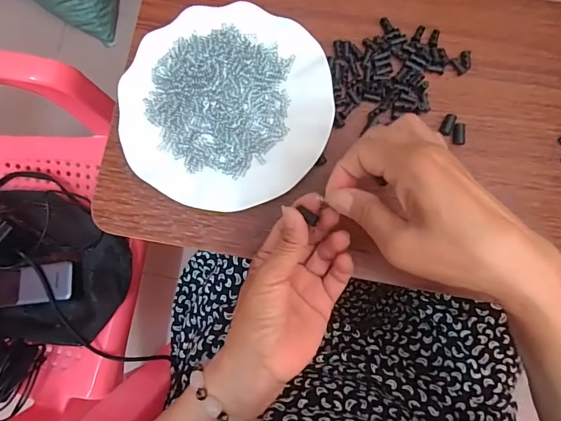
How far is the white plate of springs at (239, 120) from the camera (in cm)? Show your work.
Endpoints: (118, 107), (334, 107)
Actual size ~ 19.7 cm
Apparent size = 334 - 118 = 216 px
Focal length ~ 400 px
Depth = focal length * actual size / apparent size = 400 * 19.7 / 216 = 36.5 cm
